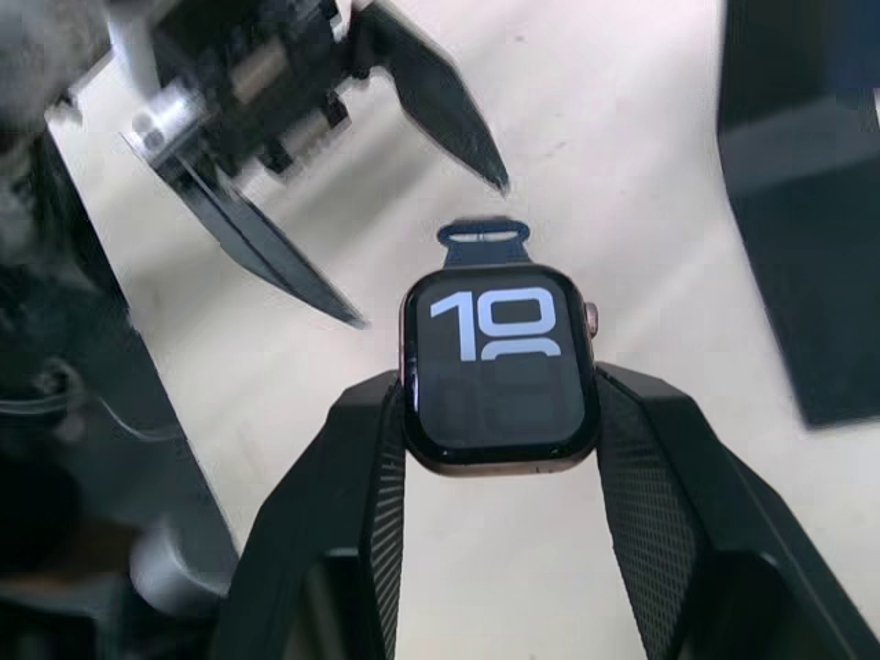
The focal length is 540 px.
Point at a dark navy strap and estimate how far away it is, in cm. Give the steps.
Location: (469, 239)
Edges: (442, 243), (527, 239)
Apparent span = √((527 - 442)² + (243 - 239)²) = 85 px
Physical span ≈ 2.4 cm
Depth = focal length · physical span / apparent span = 540 · 2.4 / 85 = 15.2 cm
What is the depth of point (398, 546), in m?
0.083
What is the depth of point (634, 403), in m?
0.082
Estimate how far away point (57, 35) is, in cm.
19.2
